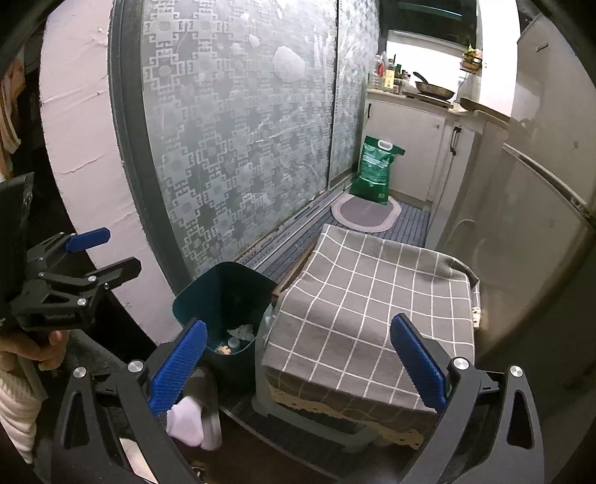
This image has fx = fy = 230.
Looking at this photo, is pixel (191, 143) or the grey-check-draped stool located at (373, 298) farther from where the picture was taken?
pixel (191, 143)
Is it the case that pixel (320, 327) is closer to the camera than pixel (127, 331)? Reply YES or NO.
YES
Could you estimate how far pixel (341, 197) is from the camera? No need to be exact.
143 cm
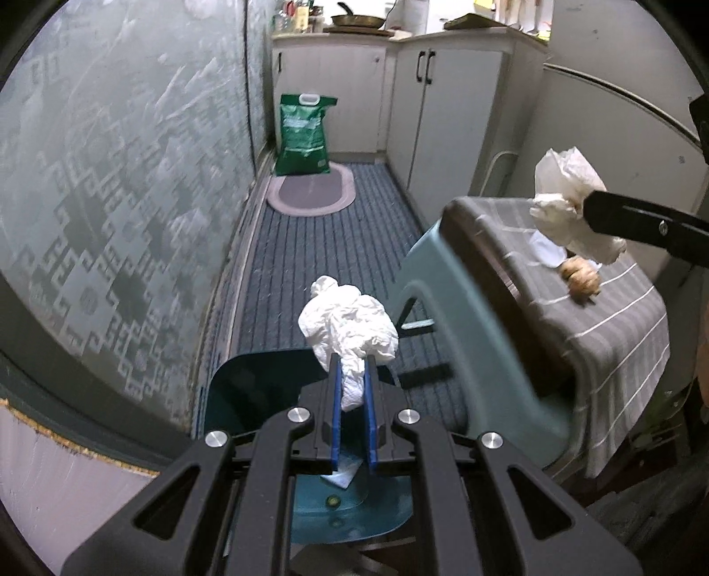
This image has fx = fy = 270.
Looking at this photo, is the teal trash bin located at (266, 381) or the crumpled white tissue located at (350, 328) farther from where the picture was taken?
the teal trash bin
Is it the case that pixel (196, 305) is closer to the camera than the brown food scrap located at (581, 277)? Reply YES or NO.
NO
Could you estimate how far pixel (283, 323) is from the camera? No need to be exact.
68 cm
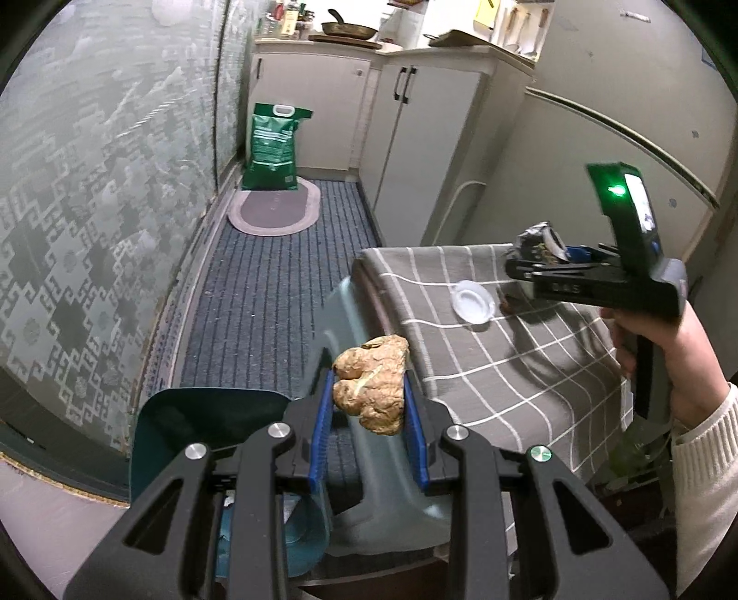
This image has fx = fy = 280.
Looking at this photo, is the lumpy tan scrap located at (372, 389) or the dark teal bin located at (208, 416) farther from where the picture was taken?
the dark teal bin
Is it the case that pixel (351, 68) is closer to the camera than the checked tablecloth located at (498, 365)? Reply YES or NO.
NO
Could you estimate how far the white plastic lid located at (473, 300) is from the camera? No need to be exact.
24 cm
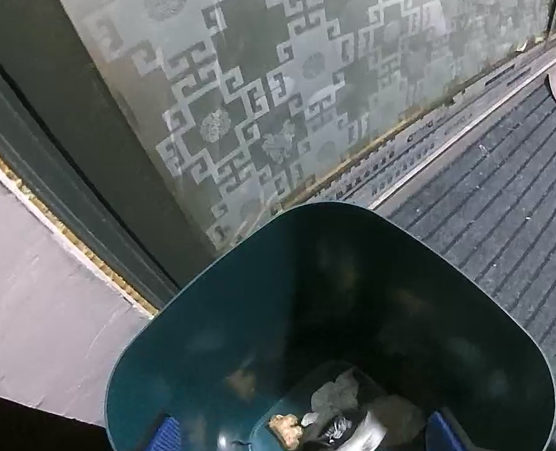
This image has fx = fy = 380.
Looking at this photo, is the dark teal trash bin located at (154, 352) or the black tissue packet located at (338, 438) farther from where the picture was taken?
the black tissue packet
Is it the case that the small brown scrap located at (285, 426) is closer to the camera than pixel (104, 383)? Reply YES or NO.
NO
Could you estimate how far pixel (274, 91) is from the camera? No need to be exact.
33 cm
